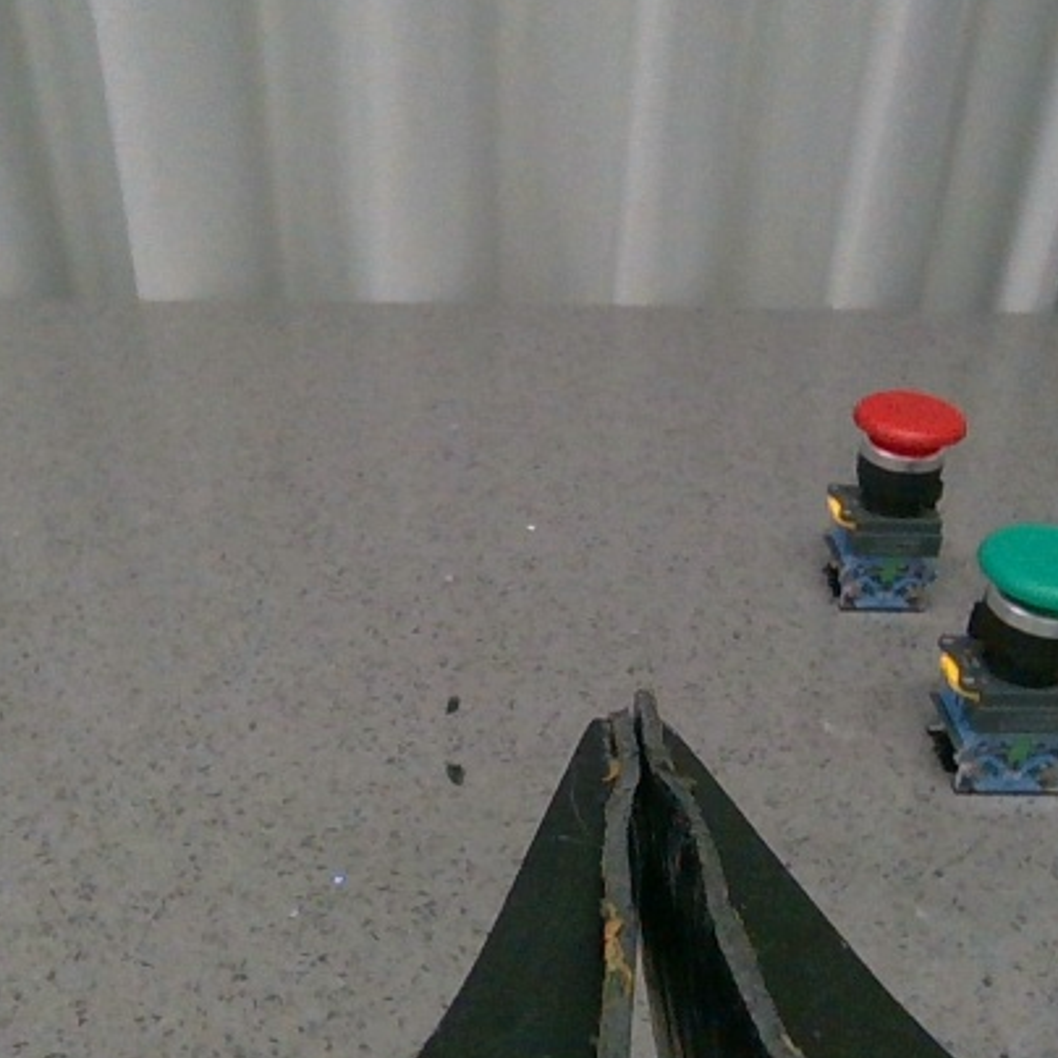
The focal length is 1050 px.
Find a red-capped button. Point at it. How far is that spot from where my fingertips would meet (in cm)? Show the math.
Where the fingertips would meet: at (606, 738), depth ≈ 10.2 cm
Red-capped button: at (910, 422), depth ≈ 36.1 cm
Ahead = object depth - fingertip depth = 36.1 - 10.2 = 25.9 cm
Right of the fingertips ≈ 12.8 cm
Down from the fingertips ≈ -5.4 cm
Distance = √(ahead² + right² + down²) = √(25.9² + 12.8² + (-5.4)²) = 29.4 cm
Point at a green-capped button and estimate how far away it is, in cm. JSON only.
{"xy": [1054, 569], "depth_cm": 28.0}
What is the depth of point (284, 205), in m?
0.700
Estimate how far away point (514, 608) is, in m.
0.395
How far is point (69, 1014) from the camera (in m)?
0.247
